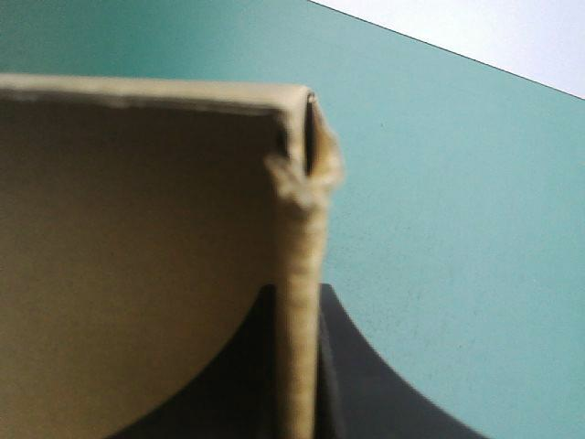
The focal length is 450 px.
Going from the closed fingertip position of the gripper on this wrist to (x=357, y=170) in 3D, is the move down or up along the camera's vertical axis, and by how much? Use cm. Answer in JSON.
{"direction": "up", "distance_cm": 6.3}

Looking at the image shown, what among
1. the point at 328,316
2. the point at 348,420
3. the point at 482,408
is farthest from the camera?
the point at 482,408

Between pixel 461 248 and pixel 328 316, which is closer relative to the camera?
pixel 328 316

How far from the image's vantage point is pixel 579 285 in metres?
0.49

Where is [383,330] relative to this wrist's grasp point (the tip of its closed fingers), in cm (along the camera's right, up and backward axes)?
(8.8, -9.6, -31.6)

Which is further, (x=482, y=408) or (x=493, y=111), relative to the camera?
(x=493, y=111)

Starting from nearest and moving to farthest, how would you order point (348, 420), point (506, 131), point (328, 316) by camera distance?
point (348, 420)
point (328, 316)
point (506, 131)

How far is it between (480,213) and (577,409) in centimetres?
21.1

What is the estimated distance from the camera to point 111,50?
48.9cm

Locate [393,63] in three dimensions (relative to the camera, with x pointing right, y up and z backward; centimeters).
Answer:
(12.4, 16.4, -55.1)

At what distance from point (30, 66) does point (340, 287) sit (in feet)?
1.27

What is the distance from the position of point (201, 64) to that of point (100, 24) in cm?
11.7

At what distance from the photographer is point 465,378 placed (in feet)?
1.43

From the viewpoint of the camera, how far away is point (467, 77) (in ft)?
1.85

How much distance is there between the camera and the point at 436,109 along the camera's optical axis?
21.25 inches

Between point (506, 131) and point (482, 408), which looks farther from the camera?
point (506, 131)

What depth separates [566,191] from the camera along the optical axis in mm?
530

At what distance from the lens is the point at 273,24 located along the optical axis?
539 millimetres

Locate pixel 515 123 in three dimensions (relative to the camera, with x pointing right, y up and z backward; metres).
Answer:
(0.271, 0.091, -0.552)

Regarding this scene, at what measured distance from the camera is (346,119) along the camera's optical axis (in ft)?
1.69

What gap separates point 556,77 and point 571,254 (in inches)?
9.35

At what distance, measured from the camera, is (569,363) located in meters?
0.46

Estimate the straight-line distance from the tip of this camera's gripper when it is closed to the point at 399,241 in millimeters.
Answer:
369

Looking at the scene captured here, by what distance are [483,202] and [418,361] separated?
0.629 ft

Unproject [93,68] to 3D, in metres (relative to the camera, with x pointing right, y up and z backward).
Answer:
(-0.208, 0.137, -0.479)

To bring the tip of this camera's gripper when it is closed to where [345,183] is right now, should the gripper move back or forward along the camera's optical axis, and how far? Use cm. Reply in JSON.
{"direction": "forward", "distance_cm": 36.3}

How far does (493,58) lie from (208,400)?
615 millimetres
